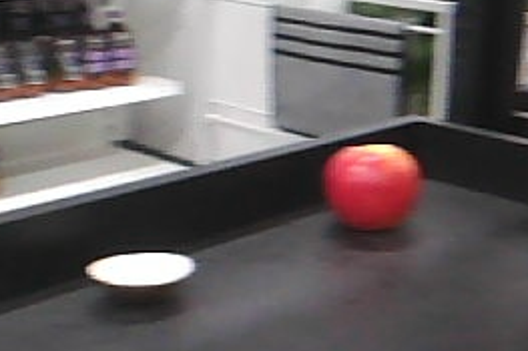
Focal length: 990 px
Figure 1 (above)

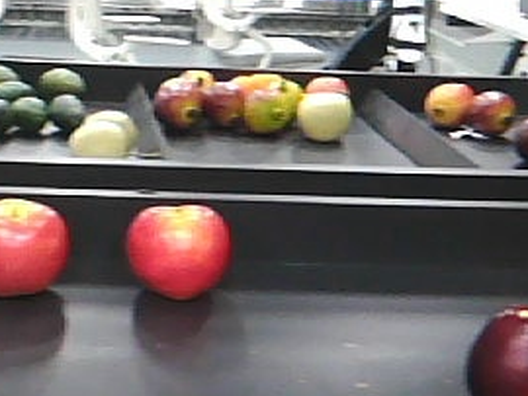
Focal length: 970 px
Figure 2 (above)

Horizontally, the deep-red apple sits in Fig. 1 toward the right.
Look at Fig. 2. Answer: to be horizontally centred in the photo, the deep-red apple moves right.
